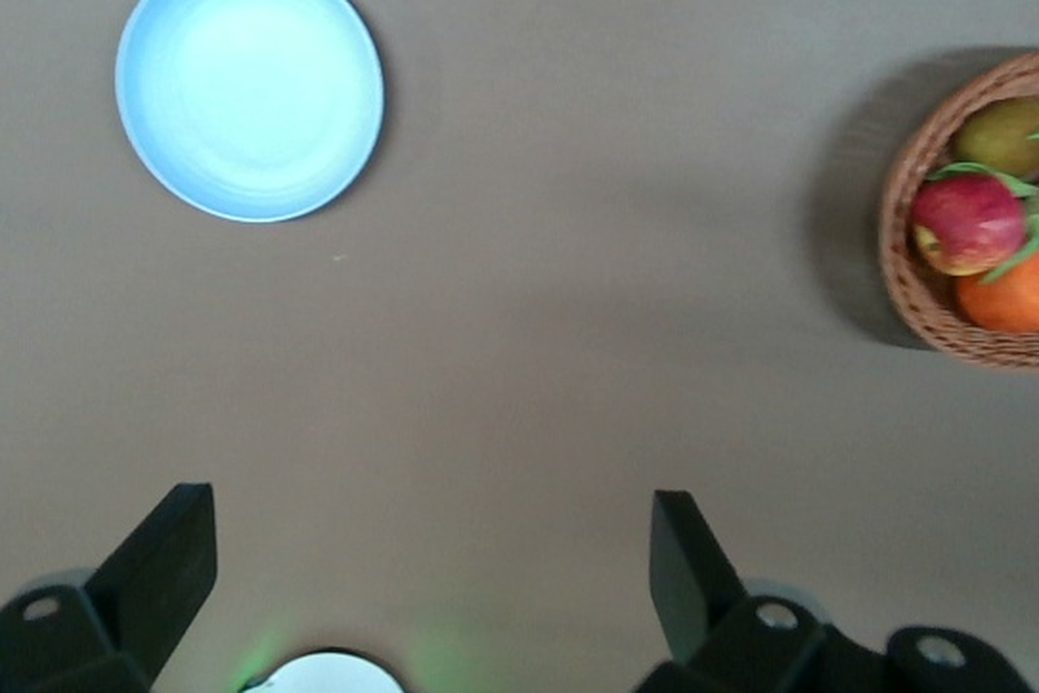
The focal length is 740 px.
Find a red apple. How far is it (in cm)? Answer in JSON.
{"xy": [969, 224], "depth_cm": 50.6}
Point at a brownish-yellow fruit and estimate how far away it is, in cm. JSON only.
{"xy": [992, 138], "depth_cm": 53.5}
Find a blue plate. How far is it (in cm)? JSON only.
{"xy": [251, 90], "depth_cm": 57.5}
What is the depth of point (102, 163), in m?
0.59
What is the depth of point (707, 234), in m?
0.61
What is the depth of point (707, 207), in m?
0.60
